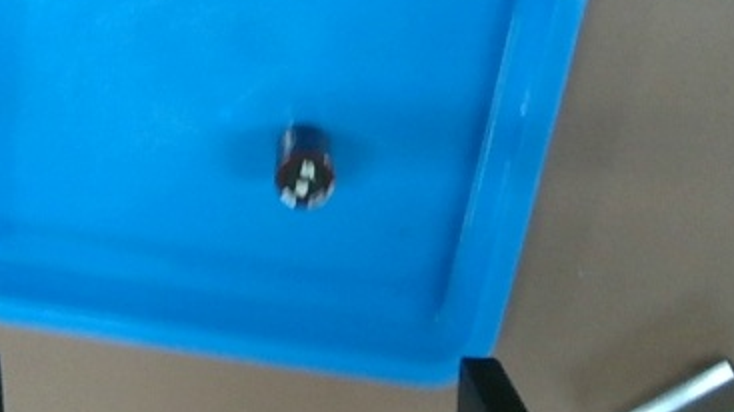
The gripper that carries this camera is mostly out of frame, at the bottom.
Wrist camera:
> Tell me whether the jaws would still fall short of the blue tray @ (x=33, y=19) once pushed 500 mm along their axis. True or false?
false
> Aligning with the blue tray @ (x=33, y=19). Lateral correction? Vertical correction?
left 120 mm, up 87 mm
